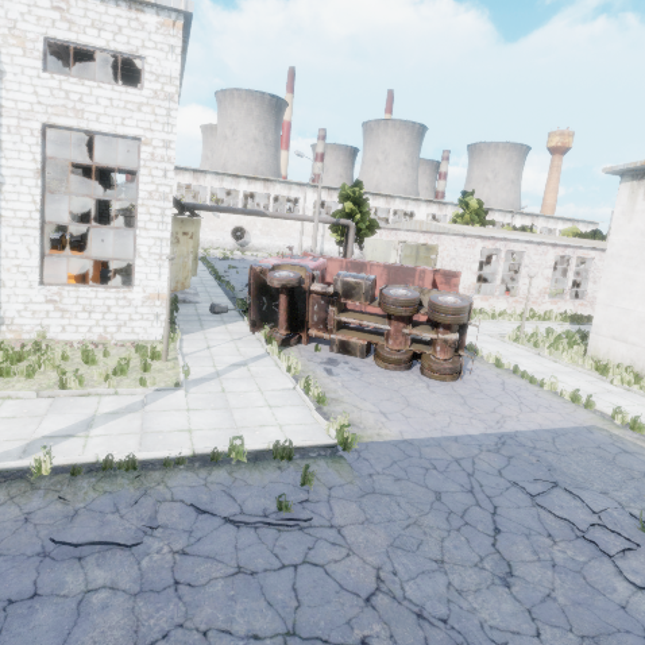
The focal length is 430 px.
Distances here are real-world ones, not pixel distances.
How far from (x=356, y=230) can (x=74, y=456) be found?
3715cm

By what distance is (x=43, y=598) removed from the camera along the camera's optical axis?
5.31m

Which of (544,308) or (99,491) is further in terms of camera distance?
(544,308)

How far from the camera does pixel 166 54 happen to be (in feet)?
43.1

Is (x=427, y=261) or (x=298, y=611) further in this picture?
(x=427, y=261)

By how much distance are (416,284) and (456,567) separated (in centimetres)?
1468

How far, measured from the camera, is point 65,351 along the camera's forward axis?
12426 millimetres

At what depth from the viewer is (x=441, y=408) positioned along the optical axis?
1241cm

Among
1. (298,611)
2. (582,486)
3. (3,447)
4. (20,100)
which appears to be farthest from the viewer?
(20,100)

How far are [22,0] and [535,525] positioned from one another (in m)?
18.3

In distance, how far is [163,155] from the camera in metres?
13.9

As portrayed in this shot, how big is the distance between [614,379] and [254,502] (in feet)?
47.6

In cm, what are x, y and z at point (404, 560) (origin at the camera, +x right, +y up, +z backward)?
(116, -341, -668)

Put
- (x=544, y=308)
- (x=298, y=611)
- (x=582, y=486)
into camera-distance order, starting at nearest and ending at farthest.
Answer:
1. (x=298, y=611)
2. (x=582, y=486)
3. (x=544, y=308)

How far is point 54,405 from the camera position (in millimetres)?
9845

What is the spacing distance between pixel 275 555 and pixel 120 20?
15202 millimetres

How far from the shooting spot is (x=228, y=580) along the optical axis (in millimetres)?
5915

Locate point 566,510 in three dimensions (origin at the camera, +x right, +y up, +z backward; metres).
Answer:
(4.36, -3.33, -8.33)

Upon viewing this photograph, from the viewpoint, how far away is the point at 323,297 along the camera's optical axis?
52.2 feet

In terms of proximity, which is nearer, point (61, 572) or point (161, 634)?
point (161, 634)

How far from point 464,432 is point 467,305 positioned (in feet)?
14.3

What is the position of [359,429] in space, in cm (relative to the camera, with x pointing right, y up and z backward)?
(85, -247, -1053)

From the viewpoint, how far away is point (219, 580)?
5897 millimetres
